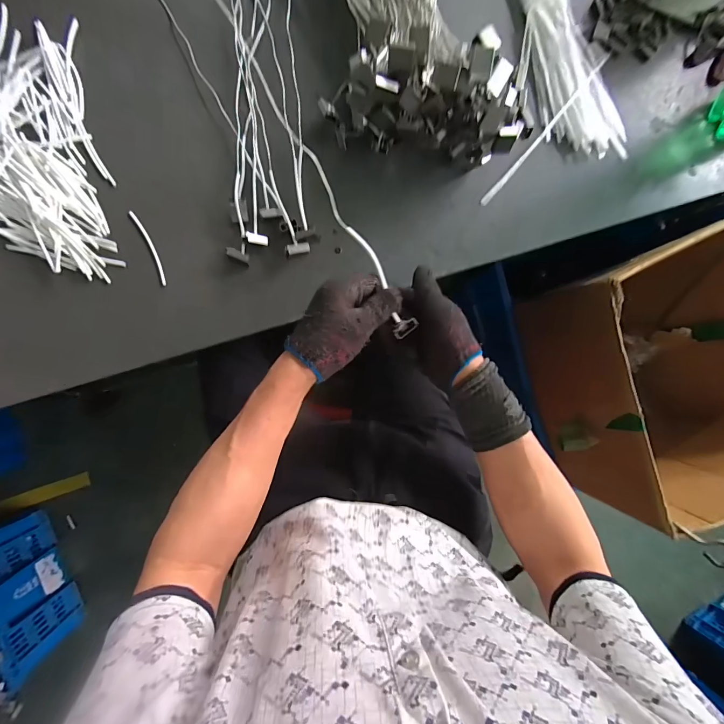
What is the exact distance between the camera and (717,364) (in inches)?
36.29

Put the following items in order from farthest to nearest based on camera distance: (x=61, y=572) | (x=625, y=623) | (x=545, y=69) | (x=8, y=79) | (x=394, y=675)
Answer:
1. (x=61, y=572)
2. (x=545, y=69)
3. (x=8, y=79)
4. (x=625, y=623)
5. (x=394, y=675)

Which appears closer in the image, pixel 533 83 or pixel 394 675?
pixel 394 675

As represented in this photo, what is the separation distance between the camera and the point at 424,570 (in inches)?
13.96

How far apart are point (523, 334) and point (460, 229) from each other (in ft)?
1.491

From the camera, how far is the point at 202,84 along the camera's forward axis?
0.583m

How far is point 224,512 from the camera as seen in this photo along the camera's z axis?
1.178ft

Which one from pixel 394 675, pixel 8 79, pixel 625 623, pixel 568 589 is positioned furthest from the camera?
pixel 8 79

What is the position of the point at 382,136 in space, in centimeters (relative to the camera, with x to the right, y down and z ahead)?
(3.2, -34.6, 56.8)

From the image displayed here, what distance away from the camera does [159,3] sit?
58.5 centimetres

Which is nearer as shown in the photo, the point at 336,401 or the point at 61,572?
the point at 336,401

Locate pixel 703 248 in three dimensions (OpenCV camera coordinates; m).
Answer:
(0.778, -0.258, 0.842)

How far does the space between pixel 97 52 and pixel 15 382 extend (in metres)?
0.524

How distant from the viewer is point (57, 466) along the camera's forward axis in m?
1.271

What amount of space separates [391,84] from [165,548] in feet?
1.883

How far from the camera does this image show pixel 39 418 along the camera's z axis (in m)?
1.144

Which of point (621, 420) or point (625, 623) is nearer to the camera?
point (625, 623)

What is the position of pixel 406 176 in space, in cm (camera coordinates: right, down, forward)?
(7.5, -31.3, 62.4)

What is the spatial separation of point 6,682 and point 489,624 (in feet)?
4.605

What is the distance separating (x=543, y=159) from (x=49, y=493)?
1.719 meters

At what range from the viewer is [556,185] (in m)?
0.652

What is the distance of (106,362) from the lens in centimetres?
57.3

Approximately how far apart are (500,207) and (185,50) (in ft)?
1.863
